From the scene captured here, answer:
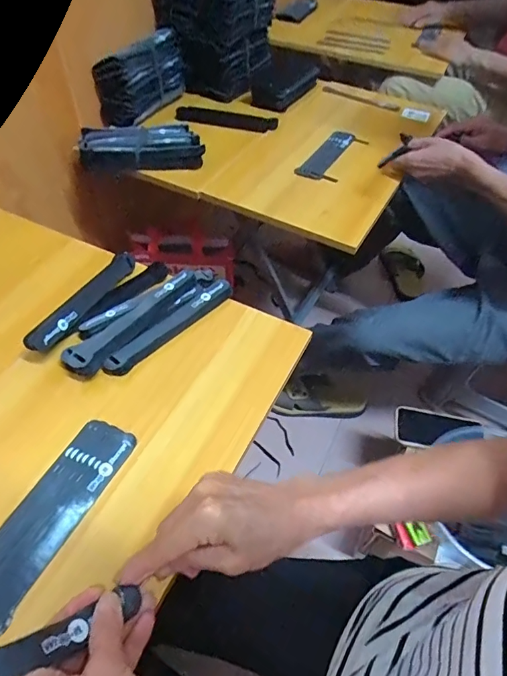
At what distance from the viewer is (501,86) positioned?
1.160 metres

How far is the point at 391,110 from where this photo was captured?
1.001 metres

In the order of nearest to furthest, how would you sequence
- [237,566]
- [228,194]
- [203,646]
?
[237,566]
[203,646]
[228,194]

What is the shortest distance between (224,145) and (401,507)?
121.0cm

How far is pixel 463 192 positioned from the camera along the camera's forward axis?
779 millimetres

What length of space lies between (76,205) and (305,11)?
1.188 m

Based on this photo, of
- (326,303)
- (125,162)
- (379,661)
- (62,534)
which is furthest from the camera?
(326,303)

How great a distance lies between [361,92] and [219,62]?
14.08 inches

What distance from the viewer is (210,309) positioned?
58.5cm

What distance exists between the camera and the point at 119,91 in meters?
0.858

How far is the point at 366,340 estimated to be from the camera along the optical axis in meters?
0.783

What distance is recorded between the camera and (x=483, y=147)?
881 millimetres

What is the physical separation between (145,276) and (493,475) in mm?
485

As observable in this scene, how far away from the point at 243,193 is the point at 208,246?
1.771 feet

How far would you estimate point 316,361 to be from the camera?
891mm

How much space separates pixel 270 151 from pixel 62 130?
1.919ft

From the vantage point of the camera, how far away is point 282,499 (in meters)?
0.321

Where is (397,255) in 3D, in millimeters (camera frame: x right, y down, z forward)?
(443, -255, 1349)

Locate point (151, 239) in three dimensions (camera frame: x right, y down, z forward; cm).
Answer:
(-23.3, -22.5, 99.8)

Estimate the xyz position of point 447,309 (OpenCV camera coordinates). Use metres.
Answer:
(0.353, -0.052, 0.796)

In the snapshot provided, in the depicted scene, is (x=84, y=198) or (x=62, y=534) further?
(x=84, y=198)

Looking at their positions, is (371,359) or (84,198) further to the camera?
(84,198)

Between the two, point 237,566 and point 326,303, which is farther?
point 326,303
